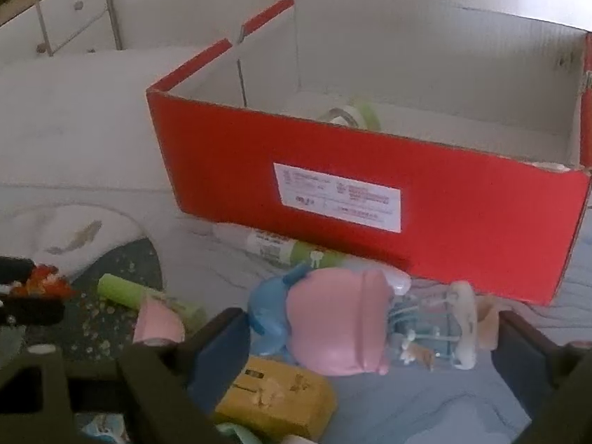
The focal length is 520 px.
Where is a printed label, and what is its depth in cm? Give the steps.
Location: (335, 197)
Edges: (277, 182), (400, 212)
Size in the image = sqrt((400 - 277)^2 + (212 - 182)^2) = 127 px
True size ≈ 7.6 cm
Depth = focal length * true size / size in the image = 520 * 7.6 / 127 = 31.1 cm
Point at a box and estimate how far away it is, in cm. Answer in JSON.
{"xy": [475, 178], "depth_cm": 25.2}
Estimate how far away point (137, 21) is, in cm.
124.1
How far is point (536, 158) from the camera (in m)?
0.412
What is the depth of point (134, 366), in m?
0.088
